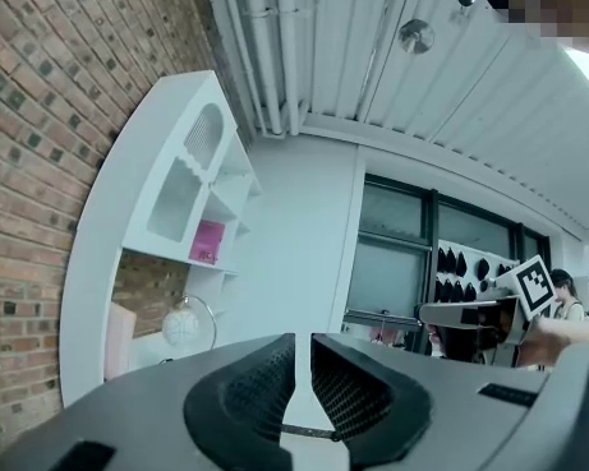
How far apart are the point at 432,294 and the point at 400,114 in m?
1.898

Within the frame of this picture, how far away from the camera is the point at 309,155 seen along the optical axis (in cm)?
182.9

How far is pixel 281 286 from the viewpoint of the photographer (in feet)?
4.873

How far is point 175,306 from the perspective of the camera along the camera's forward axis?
113.4cm

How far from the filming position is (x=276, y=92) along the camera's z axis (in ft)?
4.128

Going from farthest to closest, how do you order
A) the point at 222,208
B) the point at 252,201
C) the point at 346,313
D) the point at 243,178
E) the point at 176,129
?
the point at 346,313 > the point at 252,201 > the point at 243,178 > the point at 222,208 > the point at 176,129

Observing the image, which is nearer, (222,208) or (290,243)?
(222,208)

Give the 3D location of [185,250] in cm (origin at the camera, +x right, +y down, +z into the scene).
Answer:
(-41.0, 5.7, 67.6)

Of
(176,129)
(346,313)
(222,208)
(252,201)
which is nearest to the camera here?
(176,129)

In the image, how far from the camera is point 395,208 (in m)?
2.139

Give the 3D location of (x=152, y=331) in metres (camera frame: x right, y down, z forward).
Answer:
(-0.831, 0.554, 0.915)

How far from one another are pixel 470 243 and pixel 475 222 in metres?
0.364

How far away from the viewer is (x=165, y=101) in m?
0.522

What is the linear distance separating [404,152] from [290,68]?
1.429 meters

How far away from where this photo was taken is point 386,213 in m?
2.115

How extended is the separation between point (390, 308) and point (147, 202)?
2078mm

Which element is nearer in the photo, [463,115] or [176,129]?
[176,129]

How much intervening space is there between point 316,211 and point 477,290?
2.274 m

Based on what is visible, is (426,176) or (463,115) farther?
(426,176)

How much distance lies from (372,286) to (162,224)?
1833 millimetres

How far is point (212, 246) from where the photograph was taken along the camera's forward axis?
3.552ft

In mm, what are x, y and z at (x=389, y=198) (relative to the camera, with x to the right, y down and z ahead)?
(1142, -454, 2165)

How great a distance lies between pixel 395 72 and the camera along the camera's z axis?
1.204 metres
